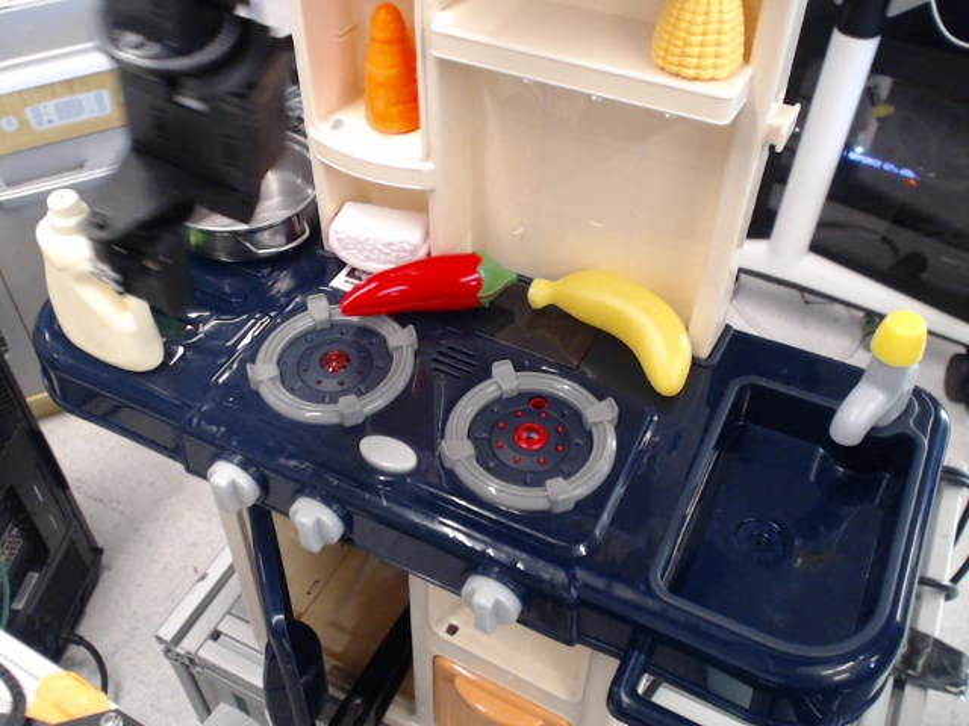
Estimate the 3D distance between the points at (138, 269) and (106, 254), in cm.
1.7
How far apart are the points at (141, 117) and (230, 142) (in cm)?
3.2
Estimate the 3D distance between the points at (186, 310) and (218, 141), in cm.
8.0
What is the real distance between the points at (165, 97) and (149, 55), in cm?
2.0
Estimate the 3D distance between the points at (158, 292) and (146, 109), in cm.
7.3
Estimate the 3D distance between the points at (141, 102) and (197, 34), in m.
0.03
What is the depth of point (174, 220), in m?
0.33
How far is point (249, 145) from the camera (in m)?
0.29
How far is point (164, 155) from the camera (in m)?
0.31
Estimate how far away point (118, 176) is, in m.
0.30
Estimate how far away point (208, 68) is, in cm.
27.1
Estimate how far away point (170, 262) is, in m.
0.31
